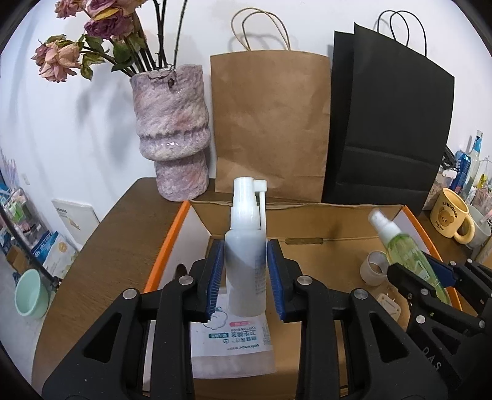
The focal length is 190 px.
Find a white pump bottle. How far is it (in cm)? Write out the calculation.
Position in the image: (246, 236)
Edge pixels: (225, 246), (265, 247)
Span in pixels = √((265 − 225)² + (247 − 246)²) = 40 px
True span ≈ 2.4 cm
Depth = focal length × true span ÷ span in pixels = 190 × 2.4 ÷ 40 = 11.4 cm
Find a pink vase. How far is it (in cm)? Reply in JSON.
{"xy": [169, 107], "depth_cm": 23.3}
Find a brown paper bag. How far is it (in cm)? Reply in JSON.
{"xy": [270, 98], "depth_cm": 26.8}
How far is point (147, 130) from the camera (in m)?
0.246
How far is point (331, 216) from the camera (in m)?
0.234
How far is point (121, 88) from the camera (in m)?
0.319
